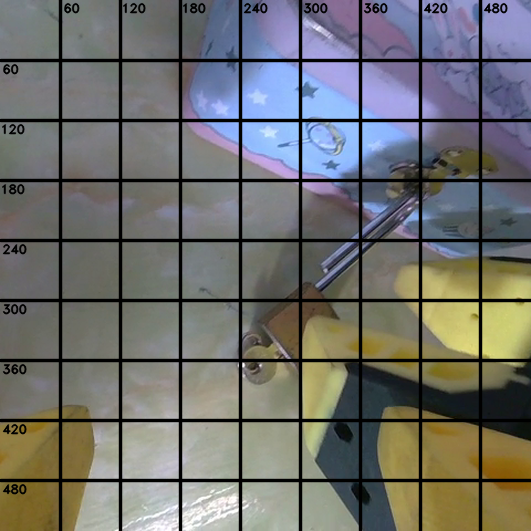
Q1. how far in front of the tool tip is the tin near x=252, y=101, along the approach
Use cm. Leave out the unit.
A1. 8.2

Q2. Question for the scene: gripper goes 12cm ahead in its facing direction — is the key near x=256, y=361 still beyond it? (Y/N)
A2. N

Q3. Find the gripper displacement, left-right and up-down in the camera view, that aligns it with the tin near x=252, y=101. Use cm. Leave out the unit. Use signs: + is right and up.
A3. 0.5, 5.0

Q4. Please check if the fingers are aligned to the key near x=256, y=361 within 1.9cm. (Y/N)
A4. N

